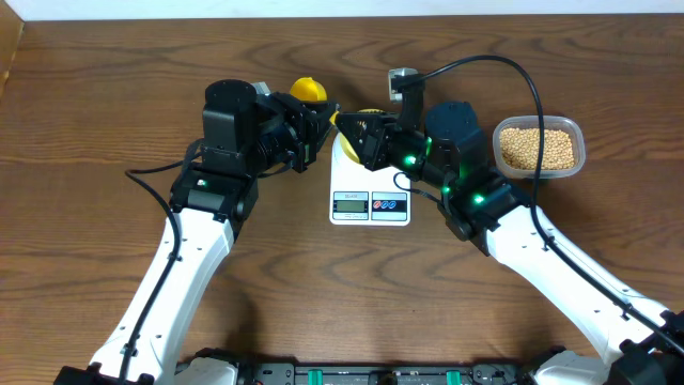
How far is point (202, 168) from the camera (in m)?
0.574
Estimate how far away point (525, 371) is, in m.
0.697
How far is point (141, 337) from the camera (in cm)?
43.0
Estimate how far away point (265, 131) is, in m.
0.617
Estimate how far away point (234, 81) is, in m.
0.565
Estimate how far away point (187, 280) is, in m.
0.470
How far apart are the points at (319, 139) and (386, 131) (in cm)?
10.3
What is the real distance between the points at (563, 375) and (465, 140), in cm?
32.6
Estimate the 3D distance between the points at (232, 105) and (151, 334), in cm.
24.6
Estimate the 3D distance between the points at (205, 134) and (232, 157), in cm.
3.9
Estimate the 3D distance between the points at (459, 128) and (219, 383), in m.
0.443
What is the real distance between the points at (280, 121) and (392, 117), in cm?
15.1
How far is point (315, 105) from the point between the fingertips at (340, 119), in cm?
4.2
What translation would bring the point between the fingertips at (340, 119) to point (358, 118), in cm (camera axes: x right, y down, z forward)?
2.5, 0.4, -3.7
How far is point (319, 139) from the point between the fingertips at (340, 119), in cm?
5.8
